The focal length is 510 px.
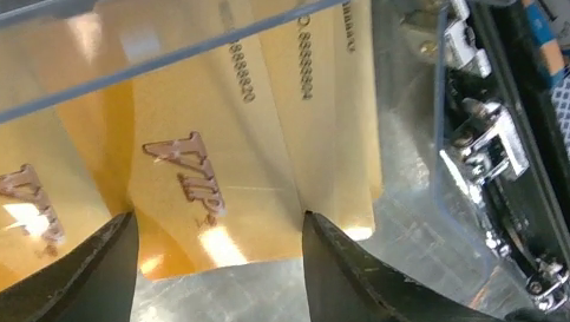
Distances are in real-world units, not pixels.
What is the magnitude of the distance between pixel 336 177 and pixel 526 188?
0.236 ft

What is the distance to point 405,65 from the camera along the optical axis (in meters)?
0.179

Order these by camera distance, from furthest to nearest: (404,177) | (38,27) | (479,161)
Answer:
(404,177)
(479,161)
(38,27)

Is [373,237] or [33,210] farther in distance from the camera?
[373,237]

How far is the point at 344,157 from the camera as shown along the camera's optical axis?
0.495 feet

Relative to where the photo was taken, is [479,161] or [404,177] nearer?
[479,161]

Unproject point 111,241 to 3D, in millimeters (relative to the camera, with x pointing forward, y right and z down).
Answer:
(114, -40, 18)

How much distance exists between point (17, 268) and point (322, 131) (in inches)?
3.94

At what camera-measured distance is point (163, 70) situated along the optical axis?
121 mm

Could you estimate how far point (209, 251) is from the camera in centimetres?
15.1

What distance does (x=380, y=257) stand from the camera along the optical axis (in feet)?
0.733

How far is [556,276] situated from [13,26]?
0.691 feet

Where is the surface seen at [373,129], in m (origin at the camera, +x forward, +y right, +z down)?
(0.156, 0.026, -0.009)

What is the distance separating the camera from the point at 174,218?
14.3 cm

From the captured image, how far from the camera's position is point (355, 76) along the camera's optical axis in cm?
14.3

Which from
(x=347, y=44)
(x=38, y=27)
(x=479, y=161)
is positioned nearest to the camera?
(x=38, y=27)

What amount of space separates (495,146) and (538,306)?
0.312 ft

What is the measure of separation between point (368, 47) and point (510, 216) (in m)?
0.122

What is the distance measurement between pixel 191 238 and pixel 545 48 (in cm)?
10.6

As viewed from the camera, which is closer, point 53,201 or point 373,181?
point 53,201

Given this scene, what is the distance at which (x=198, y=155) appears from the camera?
135 mm

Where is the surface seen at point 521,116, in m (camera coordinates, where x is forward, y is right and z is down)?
(0.151, 0.065, -0.013)

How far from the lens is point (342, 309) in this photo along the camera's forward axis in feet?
0.328
